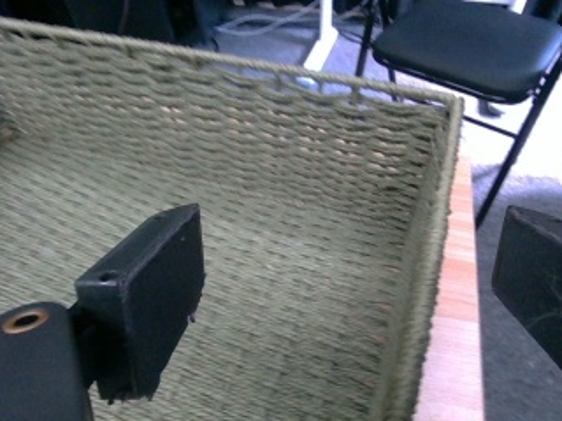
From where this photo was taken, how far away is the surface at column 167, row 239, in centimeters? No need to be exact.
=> 8 centimeters
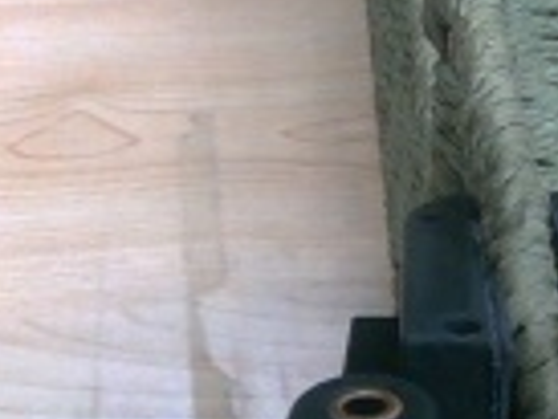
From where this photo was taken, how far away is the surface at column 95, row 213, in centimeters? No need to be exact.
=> 23 centimeters
